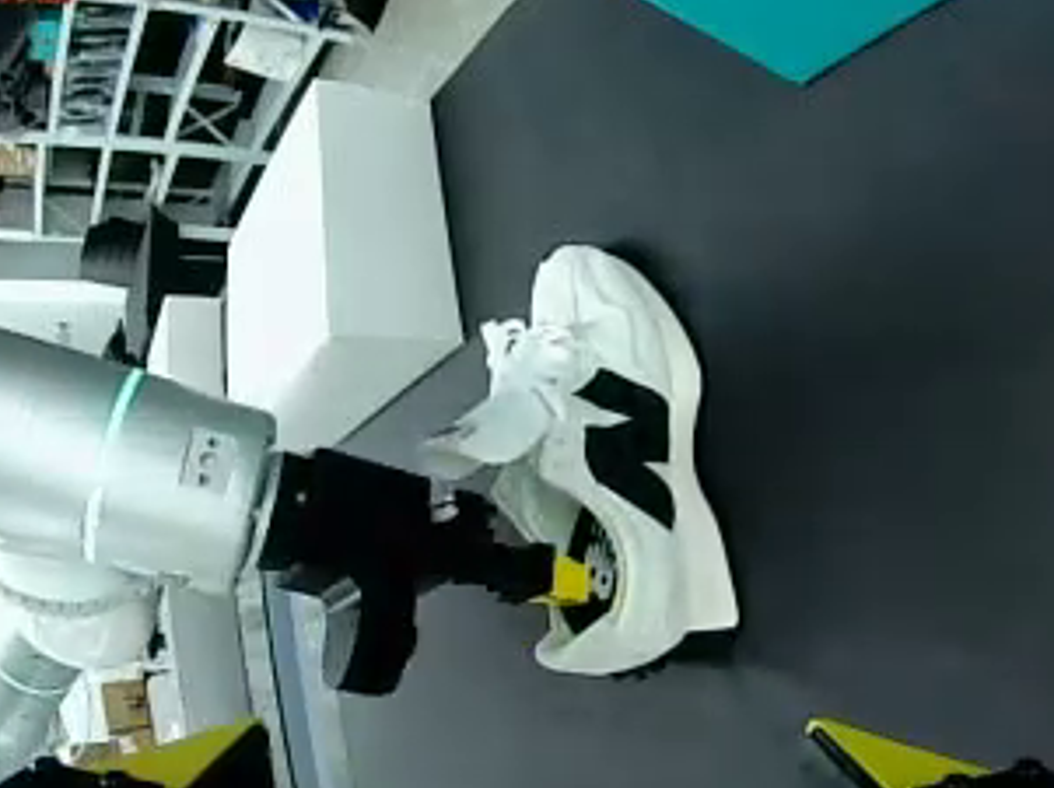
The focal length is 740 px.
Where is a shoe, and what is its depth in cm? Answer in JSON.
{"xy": [583, 425], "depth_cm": 43.5}
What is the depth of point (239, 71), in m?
3.604
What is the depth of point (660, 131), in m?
0.486
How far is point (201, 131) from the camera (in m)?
3.793
